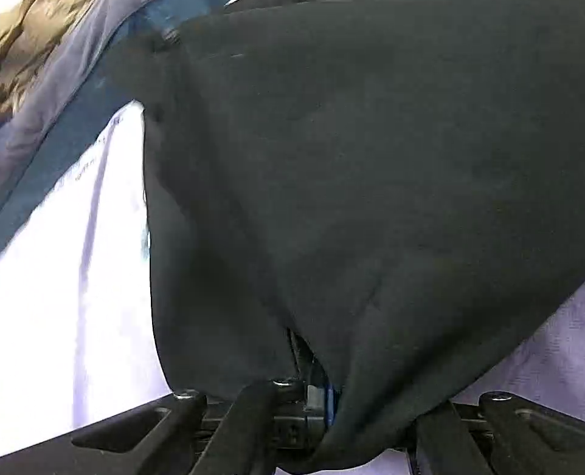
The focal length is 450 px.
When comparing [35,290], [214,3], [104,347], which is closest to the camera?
[104,347]

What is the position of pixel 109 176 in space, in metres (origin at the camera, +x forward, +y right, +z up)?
(0.451, -0.193, 0.066)

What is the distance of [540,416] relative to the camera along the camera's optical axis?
7.4cm

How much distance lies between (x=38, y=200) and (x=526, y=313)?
56.99 inches

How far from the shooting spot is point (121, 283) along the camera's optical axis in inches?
13.89

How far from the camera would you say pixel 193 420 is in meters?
0.084

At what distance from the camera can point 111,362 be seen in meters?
0.317

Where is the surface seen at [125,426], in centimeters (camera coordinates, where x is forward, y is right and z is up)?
(7.8, -3.3, -3.6)

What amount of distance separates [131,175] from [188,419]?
1.249ft

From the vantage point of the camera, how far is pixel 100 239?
40.4 centimetres

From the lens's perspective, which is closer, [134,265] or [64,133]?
[134,265]

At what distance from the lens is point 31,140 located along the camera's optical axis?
1094 mm

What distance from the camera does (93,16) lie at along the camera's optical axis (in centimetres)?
87.0

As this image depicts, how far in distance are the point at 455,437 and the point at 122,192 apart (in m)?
0.408

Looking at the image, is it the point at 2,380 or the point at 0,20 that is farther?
the point at 0,20

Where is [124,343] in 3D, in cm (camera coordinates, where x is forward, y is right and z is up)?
(32.0, -12.8, -7.7)

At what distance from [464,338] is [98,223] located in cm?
40.0

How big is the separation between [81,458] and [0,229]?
5.132 feet

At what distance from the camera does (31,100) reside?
1000 millimetres

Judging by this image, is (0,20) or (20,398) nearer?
(20,398)

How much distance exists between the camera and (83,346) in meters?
0.347

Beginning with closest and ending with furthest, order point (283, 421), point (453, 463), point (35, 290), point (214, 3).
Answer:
point (453, 463) → point (283, 421) → point (35, 290) → point (214, 3)

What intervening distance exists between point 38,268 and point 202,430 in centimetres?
46.5
